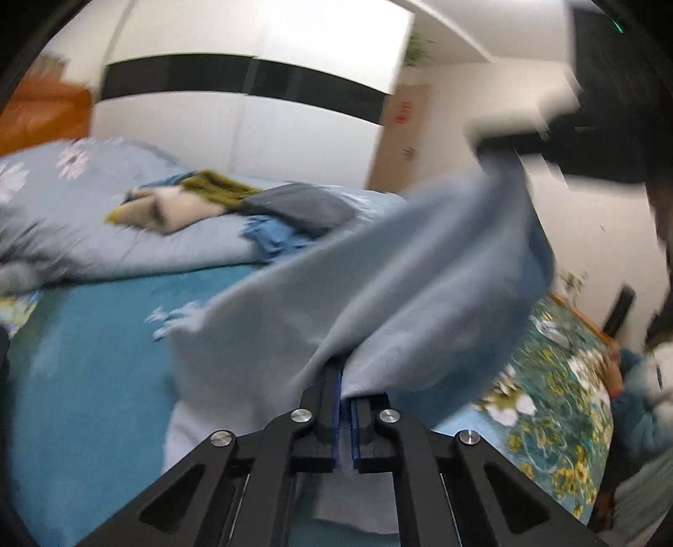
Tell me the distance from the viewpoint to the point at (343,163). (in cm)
It's about 172.7 centimeters away.

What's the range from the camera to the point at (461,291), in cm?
It's about 9.8 centimeters away.

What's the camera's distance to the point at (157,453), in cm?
About 15.5 centimeters.

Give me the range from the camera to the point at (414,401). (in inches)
4.1 inches from the camera.

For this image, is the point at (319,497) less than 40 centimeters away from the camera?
yes

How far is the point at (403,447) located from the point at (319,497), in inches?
About 6.3 inches.

